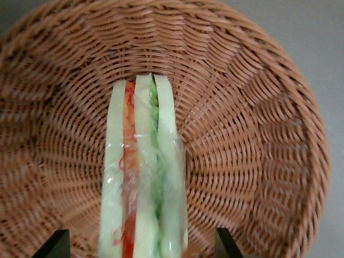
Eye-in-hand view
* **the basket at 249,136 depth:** 0.226 m
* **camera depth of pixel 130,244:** 0.165 m
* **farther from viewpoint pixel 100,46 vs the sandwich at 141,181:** Pixel 100,46
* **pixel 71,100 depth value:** 0.227 m
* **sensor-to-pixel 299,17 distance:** 0.220 m
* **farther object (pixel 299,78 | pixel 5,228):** Pixel 5,228
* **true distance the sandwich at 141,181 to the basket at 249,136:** 0.109 m
